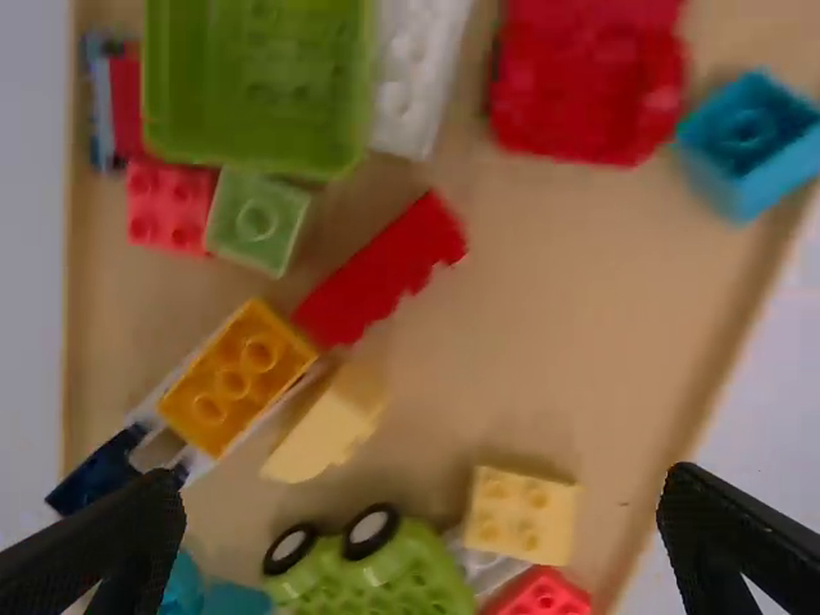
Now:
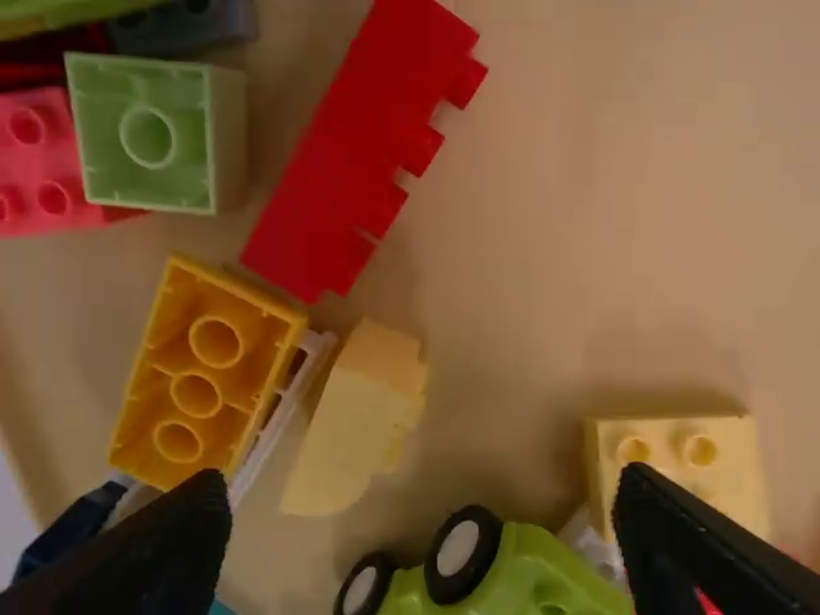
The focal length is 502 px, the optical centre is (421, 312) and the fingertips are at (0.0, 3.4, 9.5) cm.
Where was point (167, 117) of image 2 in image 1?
[272, 217]
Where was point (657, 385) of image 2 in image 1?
[527, 453]
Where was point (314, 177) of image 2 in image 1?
[352, 280]
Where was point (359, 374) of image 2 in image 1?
[338, 398]
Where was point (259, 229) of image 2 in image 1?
[311, 297]
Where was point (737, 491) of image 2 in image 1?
[554, 530]
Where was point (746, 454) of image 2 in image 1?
[565, 509]
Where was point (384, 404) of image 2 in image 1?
[349, 420]
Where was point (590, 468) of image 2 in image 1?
[469, 498]
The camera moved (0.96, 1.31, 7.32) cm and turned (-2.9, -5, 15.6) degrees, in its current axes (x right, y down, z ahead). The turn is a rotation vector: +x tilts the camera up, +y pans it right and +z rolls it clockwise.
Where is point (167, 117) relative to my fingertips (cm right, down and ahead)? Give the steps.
Same point in image 1: (272, 217)
Lens distortion: small
With the camera's turn undone = (272, 217) rotated by (2.9, 5, -15.6) degrees = (294, 231)
Disparity in x = 294 - 167 = 127 px
Pixels from centre = 294 - 421 = -127 px
Depth = (focal length × move right - pixels from centre × move ahead) / disparity = (502 × 0.96 - (-127) × 7.32) / 127 = (481.92 - (-929.64)) / 127 = 1411.56 / 127 = 11.1 cm
Right of the camera = (x - centre x) × depth / focal length = (167 - 421) × 11.1 / 502 = -5.6 cm
Down from the camera = (y - centre y) × depth / focal length = (117 - 312) × 11.1 / 502 = -4.3 cm
From the fingertips = (right, down, depth) - fingertips = (-5.6, -4.3, 11.1) - (0.0, 3.4, 9.5) = (-5.6, -7.7, 1.6) cm
Would closing now pinch that exact spot? no
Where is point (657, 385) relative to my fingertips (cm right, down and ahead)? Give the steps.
Same point in image 1: (527, 453)
Lens distortion: small
With the camera's turn undone = (527, 453) rotated by (2.9, 5, -15.6) degrees = (603, 390)
Disparity in x = 603 - 657 = -54 px
Pixels from centre = 603 - 421 = 182 px
Depth = (focal length × move right - pixels from centre × move ahead) / disparity = (502 × 0.96 - 182 × 7.32) / (-54) = (481.92 - 1332.24) / (-54) = -850.32 / (-54) = 15.7 cm
Right of the camera = (x - centre x) × depth / focal length = (657 - 421) × 15.7 / 502 = 7.4 cm
Down from the camera = (y - centre y) × depth / focal length = (385 - 312) × 15.7 / 502 = 2.3 cm
From the fingertips = (right, down, depth) - fingertips = (7.4, 2.3, 15.7) - (0.0, 3.4, 9.5) = (7.4, -1.1, 6.2) cm
Would closing now pinch that exact spot? no
